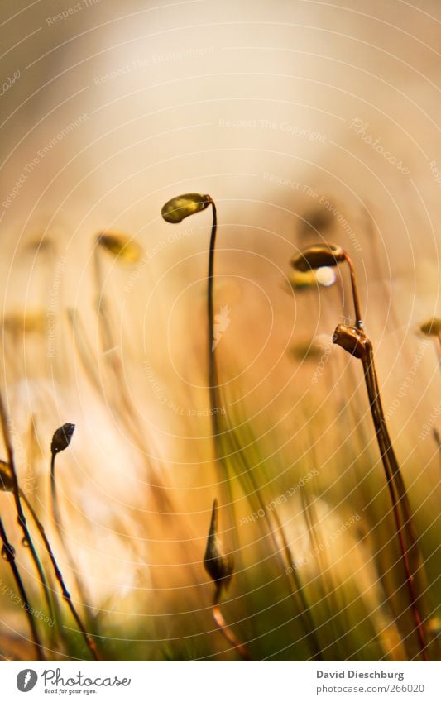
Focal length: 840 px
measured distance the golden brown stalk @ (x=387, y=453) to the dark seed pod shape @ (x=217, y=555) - 0.011 meters.
